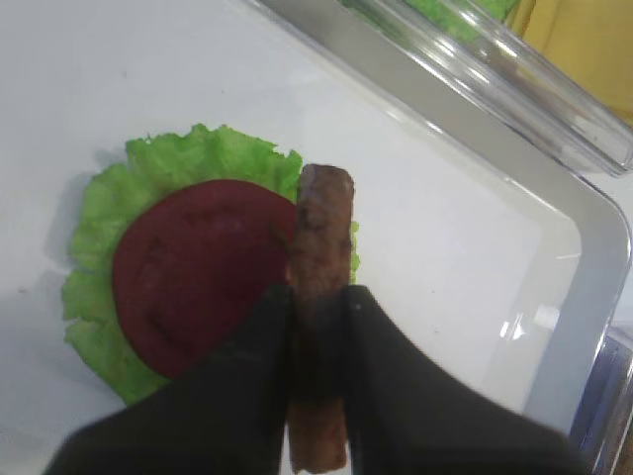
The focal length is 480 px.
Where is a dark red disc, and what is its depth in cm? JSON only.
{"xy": [196, 261], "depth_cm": 18.6}
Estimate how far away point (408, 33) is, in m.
0.220
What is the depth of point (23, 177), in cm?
19.4
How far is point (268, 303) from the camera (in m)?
0.105
